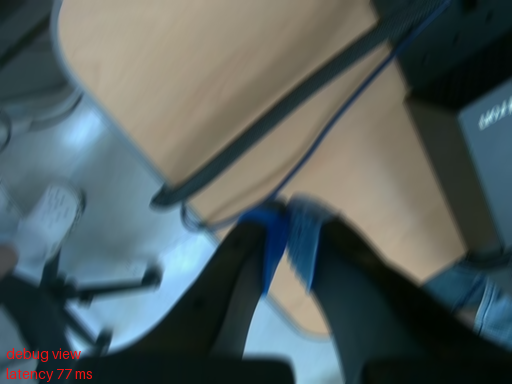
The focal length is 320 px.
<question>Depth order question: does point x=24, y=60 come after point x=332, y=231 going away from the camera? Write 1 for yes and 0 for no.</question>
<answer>1</answer>
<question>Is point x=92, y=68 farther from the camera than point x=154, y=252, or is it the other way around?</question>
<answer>point x=154, y=252</answer>
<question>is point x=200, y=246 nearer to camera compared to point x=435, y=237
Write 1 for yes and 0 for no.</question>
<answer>0</answer>
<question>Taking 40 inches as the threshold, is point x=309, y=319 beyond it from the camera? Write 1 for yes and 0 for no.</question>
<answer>0</answer>
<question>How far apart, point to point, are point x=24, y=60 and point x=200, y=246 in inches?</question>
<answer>31 inches</answer>
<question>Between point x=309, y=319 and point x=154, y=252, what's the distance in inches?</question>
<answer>35 inches</answer>
